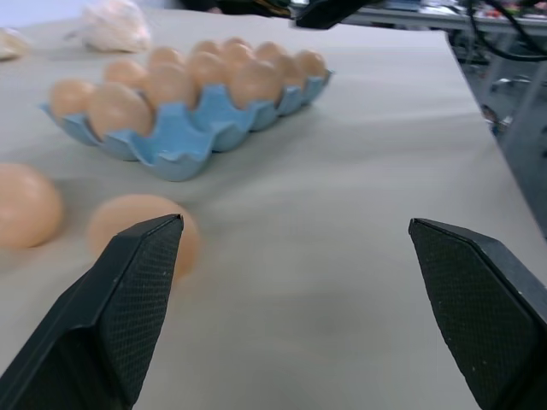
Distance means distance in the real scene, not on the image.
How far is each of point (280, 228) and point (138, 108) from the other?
12.7 centimetres

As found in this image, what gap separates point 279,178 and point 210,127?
0.202ft

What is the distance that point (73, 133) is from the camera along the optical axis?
0.803ft

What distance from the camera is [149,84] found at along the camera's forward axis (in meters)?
0.236

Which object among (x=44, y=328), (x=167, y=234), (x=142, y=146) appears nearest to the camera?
(x=44, y=328)

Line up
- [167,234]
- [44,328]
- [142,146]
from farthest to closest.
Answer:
1. [142,146]
2. [167,234]
3. [44,328]

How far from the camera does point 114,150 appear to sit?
0.225m

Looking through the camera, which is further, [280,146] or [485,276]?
[280,146]

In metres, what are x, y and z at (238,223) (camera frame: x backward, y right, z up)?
(-0.185, -0.018, -0.009)

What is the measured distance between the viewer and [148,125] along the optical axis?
227mm

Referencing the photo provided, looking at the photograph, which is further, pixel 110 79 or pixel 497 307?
pixel 110 79

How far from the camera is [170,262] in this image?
93mm

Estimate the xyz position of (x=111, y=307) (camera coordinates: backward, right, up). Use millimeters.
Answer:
(-60, -28, -18)

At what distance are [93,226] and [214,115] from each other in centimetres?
13.0

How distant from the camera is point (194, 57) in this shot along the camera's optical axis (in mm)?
264

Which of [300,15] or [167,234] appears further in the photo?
[300,15]

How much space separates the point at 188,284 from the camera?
0.486ft

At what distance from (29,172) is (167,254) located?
11.8 cm

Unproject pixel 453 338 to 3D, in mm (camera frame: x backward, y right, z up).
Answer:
(-78, 42, -31)

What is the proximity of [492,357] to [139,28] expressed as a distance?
56.1cm

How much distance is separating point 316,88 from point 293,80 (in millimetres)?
28

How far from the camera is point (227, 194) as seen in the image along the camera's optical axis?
0.210 m

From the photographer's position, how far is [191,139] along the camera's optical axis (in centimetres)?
22.5
